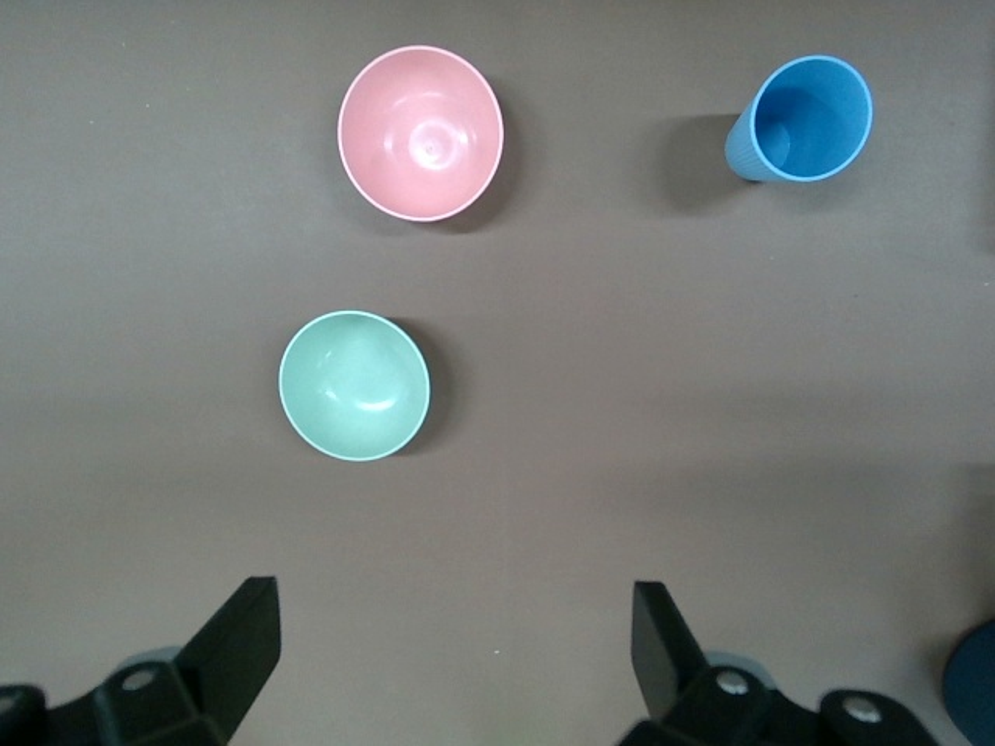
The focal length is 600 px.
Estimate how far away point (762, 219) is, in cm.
53.1
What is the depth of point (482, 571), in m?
0.610
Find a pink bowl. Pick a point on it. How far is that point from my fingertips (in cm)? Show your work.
Where the fingertips would meet: at (461, 594), depth ~ 16.4 cm
Pink bowl: at (422, 131), depth ~ 52.4 cm
Ahead = object depth - fingertip depth = 52.4 - 16.4 = 36.0 cm
Right of the fingertips ~ -5.9 cm
Down from the fingertips ~ -27.3 cm
Distance = sqrt(ahead**2 + right**2 + down**2) = sqrt(36.0**2 + (-5.9)**2 + (-27.3)**2) = 45.6 cm
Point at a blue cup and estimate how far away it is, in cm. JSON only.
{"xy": [807, 123], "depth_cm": 48.2}
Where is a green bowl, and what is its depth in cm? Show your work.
Position in the image: (355, 387)
Opposite edges: (279, 386), (429, 386)
Span in pixels = 429 - 279 = 150 px
Physical span ~ 13.8 cm
Distance = focal length * physical span / span in pixels = 600 * 13.8 / 150 = 55.2 cm
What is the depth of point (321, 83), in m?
0.537
